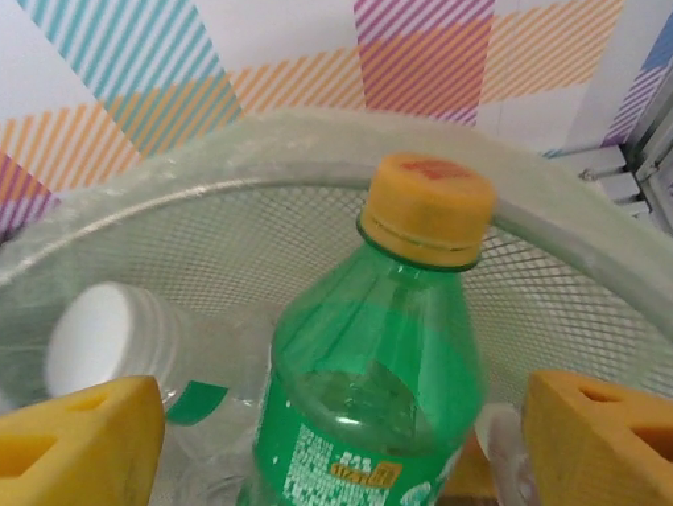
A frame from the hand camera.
1. Splitting the image with a vertical line between the green bottle located at x=372, y=390 and the white cap located at x=108, y=344, is the white cap located at x=108, y=344 in the right or left part?
[1] left
[2] right
[1] left
2. Which side edge of the frame is the white cap located at x=108, y=344 farthest from: left or right?
[1] left
[2] right
[2] right
